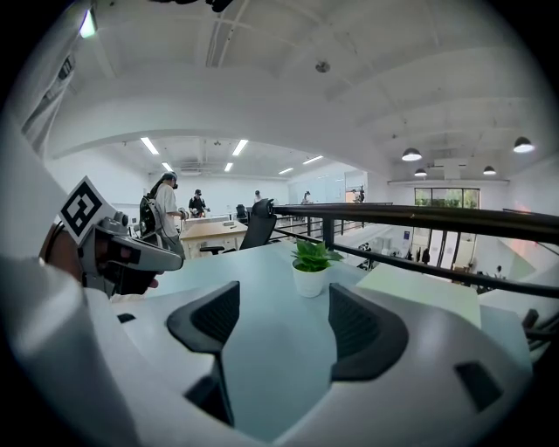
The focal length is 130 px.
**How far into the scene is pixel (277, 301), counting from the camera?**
~34.5 centimeters.

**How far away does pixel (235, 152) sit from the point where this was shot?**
~375.4 centimeters.

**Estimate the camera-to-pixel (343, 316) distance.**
~7.0 centimeters.

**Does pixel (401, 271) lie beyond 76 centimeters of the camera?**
No.

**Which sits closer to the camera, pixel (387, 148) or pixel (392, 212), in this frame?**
Pixel (392, 212).

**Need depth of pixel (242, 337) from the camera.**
~22.3 centimeters.

